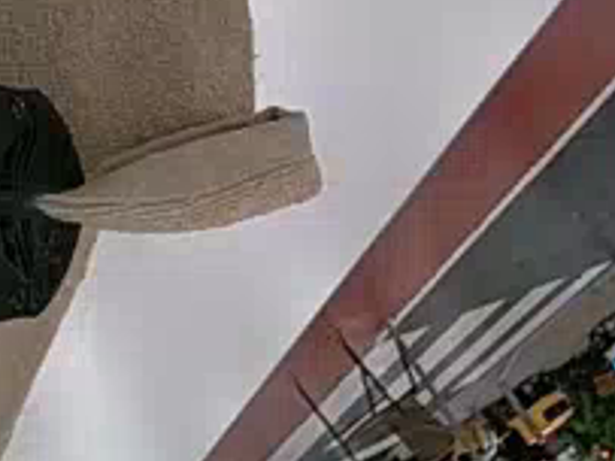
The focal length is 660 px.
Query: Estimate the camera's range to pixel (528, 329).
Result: About 6.17 meters
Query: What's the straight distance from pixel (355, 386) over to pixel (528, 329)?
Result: About 2.32 meters
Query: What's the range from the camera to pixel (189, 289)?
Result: About 0.51 meters
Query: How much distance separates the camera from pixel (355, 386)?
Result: About 4.63 meters
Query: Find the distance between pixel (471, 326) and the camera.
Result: About 4.95 meters
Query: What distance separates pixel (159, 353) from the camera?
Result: About 0.57 meters
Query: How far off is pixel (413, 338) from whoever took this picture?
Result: About 4.42 meters
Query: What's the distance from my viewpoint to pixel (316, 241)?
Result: About 0.55 meters
